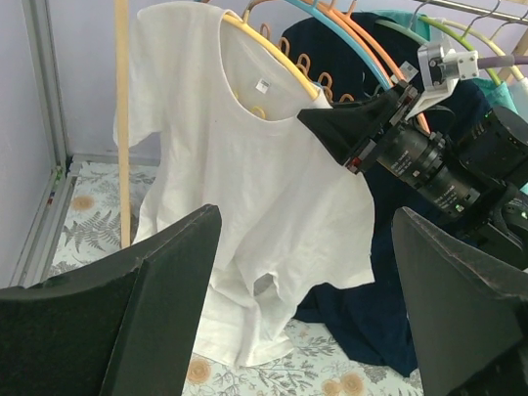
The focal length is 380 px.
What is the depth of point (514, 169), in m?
0.363
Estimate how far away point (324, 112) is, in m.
0.418
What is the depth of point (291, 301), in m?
0.622
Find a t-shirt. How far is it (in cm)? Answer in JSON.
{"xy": [242, 181], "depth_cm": 56.0}
